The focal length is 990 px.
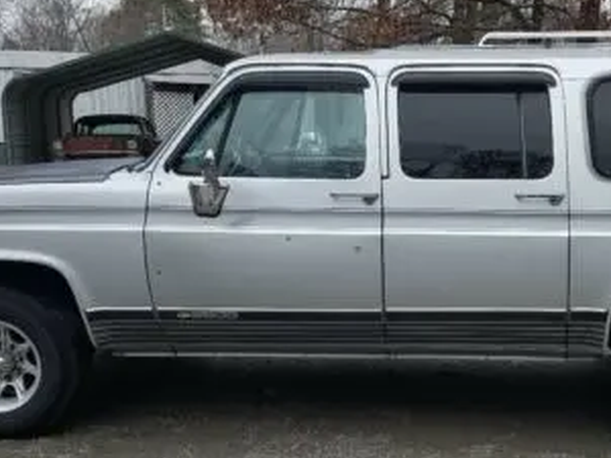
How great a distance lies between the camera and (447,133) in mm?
4888

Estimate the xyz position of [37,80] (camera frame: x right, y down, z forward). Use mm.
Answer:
(-5271, -2935, 20727)

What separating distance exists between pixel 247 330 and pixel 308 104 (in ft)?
3.85

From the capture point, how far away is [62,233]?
5.12 m

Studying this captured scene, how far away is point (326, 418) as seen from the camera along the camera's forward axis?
5517 mm

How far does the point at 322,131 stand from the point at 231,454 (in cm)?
168

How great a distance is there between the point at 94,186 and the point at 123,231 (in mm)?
274

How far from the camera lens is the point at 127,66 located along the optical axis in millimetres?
21359

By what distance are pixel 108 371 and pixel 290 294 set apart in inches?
90.4

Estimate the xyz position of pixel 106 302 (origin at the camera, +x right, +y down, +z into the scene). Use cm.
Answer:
(-99, 37, 513)

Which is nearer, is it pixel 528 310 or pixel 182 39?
pixel 528 310

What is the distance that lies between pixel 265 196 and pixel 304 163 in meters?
0.25

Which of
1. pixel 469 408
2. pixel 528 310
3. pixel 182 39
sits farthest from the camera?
pixel 182 39

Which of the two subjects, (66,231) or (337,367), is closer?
(66,231)

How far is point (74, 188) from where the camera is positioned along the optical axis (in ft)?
16.9

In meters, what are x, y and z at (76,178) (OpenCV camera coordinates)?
(-1.15, -0.25, 5.24)

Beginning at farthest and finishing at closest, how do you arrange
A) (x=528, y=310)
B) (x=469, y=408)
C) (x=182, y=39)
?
(x=182, y=39) > (x=469, y=408) > (x=528, y=310)

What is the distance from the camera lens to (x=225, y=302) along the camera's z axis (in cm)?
502

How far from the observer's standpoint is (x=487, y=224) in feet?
15.7

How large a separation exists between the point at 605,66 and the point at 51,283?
3.03 meters

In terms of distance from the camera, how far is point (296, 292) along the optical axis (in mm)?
4939

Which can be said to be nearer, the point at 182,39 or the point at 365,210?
the point at 365,210

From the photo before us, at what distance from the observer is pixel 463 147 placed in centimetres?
487
